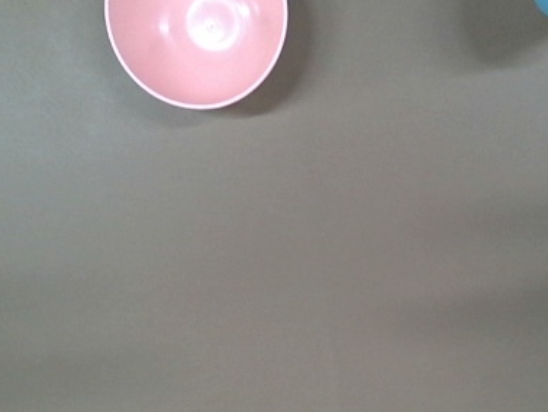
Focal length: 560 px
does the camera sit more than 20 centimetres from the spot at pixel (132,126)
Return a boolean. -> True
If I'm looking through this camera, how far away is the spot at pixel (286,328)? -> 51.1 centimetres
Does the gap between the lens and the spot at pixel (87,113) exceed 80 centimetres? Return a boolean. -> False
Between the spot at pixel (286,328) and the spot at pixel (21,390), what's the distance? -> 27.4 centimetres
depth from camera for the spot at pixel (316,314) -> 50.5 centimetres
